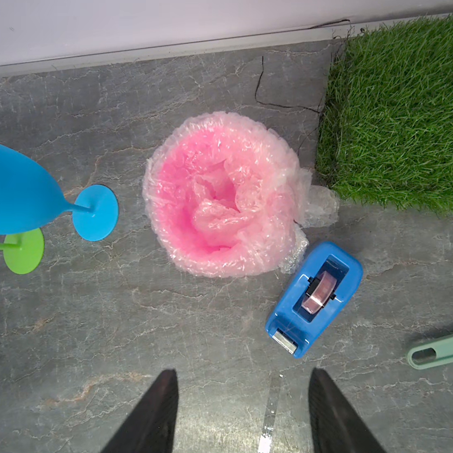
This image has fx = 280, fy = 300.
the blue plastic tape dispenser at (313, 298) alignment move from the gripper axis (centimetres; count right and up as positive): [6.8, -8.3]
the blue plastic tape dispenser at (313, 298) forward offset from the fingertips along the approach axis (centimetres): 14.7
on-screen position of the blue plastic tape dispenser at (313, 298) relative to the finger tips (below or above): above
